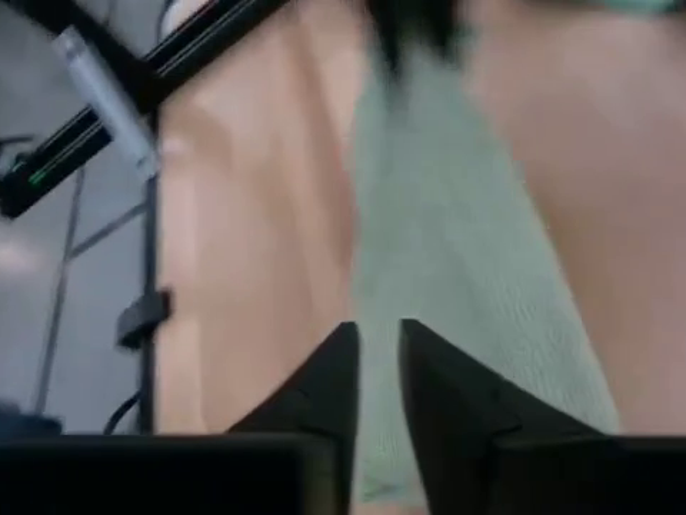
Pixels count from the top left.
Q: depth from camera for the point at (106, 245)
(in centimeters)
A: Maybe 203.3 cm.
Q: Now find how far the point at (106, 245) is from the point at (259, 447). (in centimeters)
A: The distance is about 226.1 cm.
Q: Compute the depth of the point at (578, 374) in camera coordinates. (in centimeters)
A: It's 18.4 cm away.
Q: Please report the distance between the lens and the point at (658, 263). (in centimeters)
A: Its depth is about 19.1 cm.
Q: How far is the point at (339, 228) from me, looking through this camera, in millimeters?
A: Approximately 291 mm.
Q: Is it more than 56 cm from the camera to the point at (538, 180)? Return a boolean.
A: False
